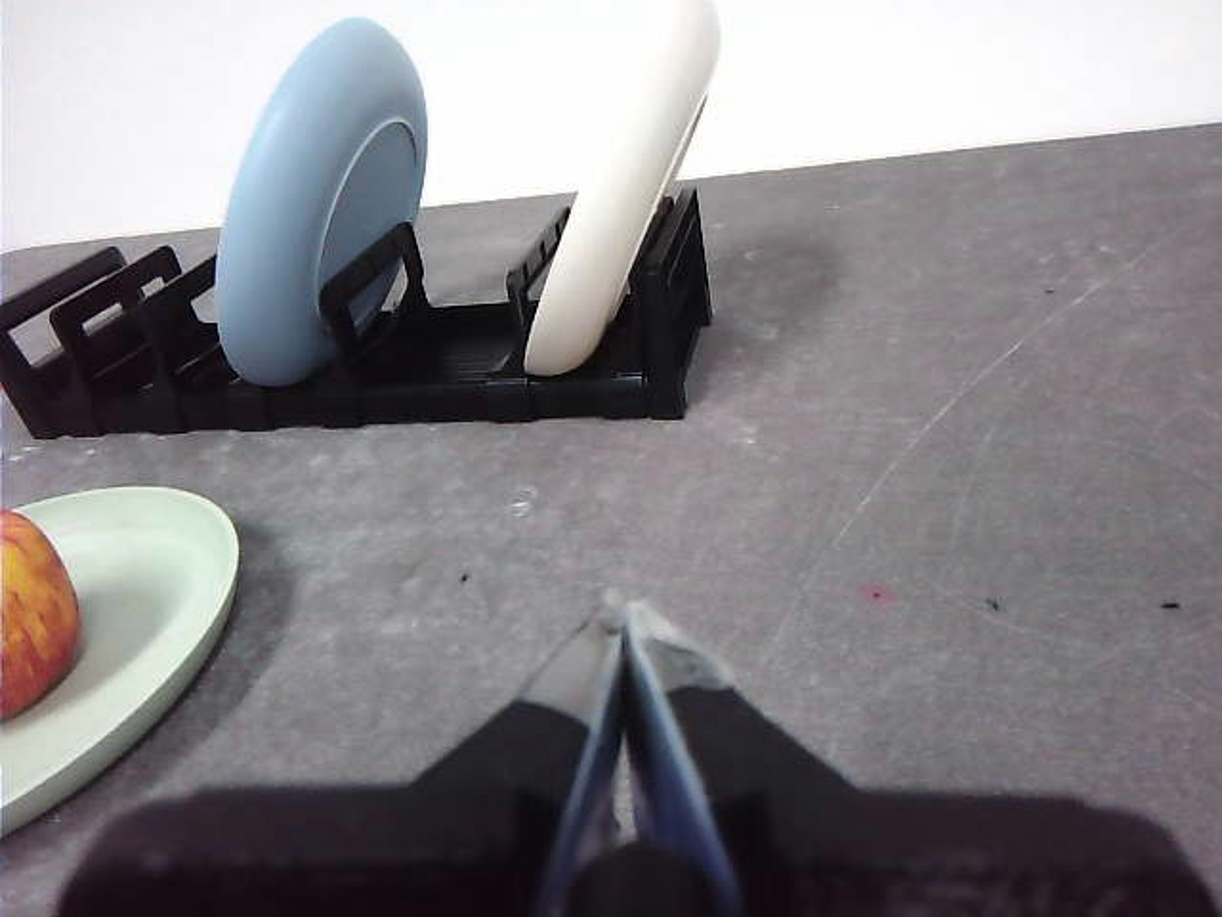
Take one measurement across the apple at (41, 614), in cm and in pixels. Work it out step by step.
Actual size: about 6.2 cm
Edge pixels: (41, 530), (41, 700)
Size in the image = 700 - 530 = 170 px
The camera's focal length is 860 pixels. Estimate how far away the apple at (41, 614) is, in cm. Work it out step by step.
Depth = focal length * actual size / size in the image = 860 * 6.2 / 170 = 31.4 cm
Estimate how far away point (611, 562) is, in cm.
33.8
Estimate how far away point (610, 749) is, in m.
0.112
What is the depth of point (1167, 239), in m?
0.492
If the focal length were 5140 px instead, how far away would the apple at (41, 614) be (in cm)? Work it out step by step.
Depth = focal length * actual size / size in the image = 5140 * 6.2 / 170 = 187.5 cm
